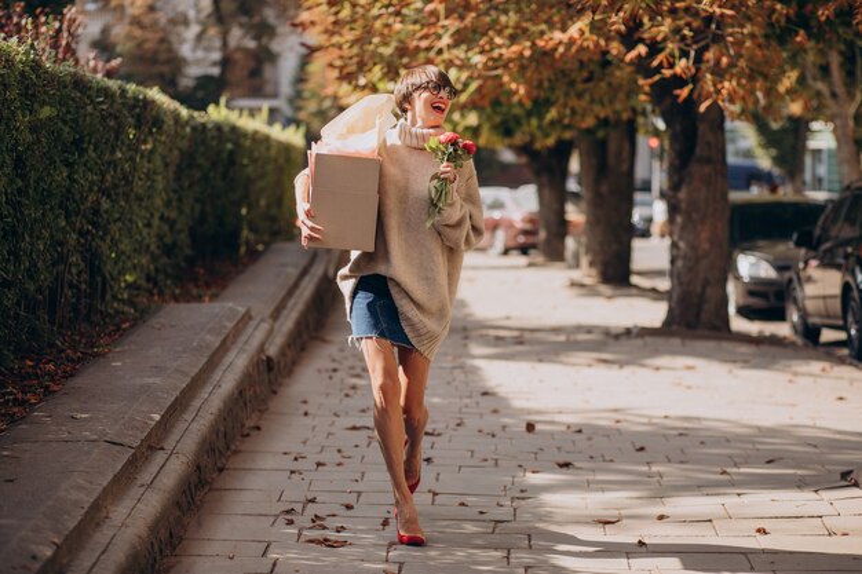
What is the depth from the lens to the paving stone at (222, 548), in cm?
640.2
